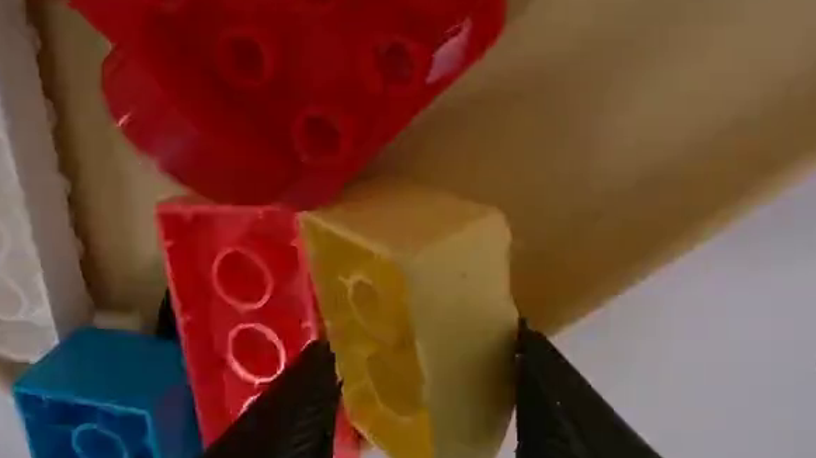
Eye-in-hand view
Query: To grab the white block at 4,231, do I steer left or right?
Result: left
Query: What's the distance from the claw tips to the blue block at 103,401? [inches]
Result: roughly 2.5 inches
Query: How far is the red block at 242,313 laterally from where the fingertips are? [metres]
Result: 0.034 metres left or so.
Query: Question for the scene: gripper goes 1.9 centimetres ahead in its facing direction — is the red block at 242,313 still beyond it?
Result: No
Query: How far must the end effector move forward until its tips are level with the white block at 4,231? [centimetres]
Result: 2.7 centimetres in the pointing direction.
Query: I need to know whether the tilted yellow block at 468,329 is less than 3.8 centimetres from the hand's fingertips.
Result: Yes
